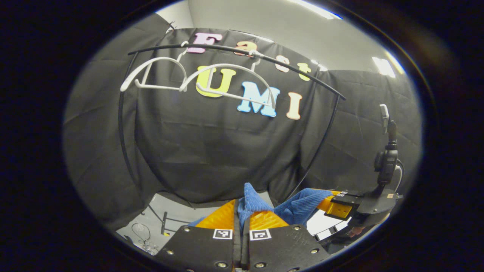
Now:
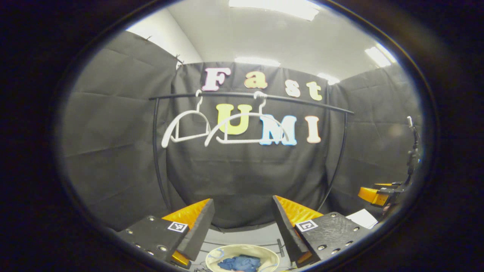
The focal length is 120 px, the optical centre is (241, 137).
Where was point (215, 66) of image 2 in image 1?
[207, 32]
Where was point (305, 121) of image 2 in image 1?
[288, 96]
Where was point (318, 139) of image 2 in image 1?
[298, 117]
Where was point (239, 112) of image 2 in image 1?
[222, 75]
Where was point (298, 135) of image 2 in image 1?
[279, 108]
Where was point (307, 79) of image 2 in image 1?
[300, 59]
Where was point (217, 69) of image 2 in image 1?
[209, 34]
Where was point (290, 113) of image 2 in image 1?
[275, 85]
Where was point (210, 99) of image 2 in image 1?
[193, 60]
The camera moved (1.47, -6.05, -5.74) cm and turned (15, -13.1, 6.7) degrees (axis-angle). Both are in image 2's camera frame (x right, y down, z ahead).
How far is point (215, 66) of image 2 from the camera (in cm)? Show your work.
Match in image 1: (207, 32)
Lens distortion: too large to triangulate
Depth by eye: about 111.5 cm
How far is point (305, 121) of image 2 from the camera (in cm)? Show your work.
Match in image 1: (288, 96)
Lens distortion: too large to triangulate
Depth by eye: about 107.1 cm
